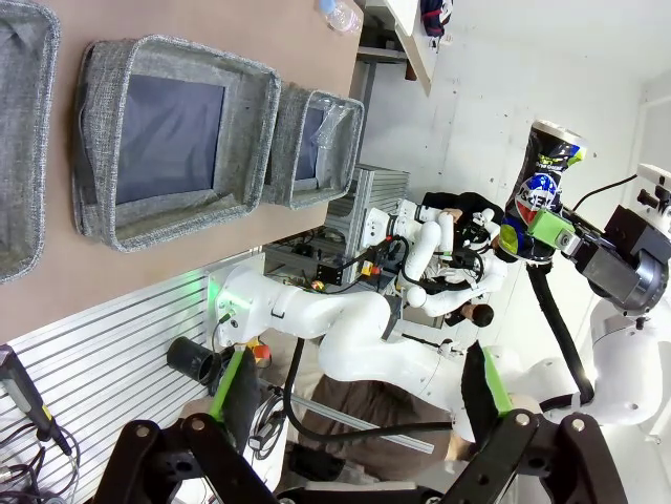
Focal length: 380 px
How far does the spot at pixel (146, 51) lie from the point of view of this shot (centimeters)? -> 34.4
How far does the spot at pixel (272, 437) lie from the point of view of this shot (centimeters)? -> 119.4
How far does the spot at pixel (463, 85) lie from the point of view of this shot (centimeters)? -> 294.1
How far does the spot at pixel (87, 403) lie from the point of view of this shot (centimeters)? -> 56.8
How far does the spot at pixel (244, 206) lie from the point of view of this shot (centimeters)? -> 56.5
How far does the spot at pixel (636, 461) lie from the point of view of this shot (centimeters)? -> 154.7
